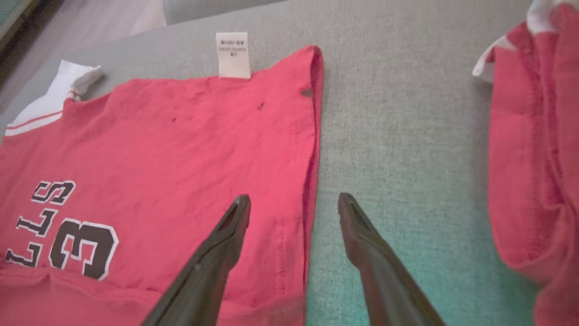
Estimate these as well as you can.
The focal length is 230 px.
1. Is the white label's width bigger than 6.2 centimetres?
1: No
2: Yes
1
